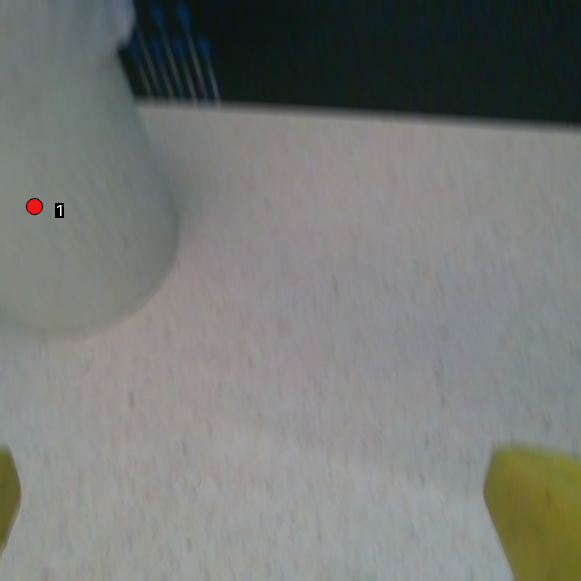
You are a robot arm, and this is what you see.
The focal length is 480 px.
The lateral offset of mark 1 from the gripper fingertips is 15.3 centimetres to the left.
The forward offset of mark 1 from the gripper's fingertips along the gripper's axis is 26.6 centimetres.
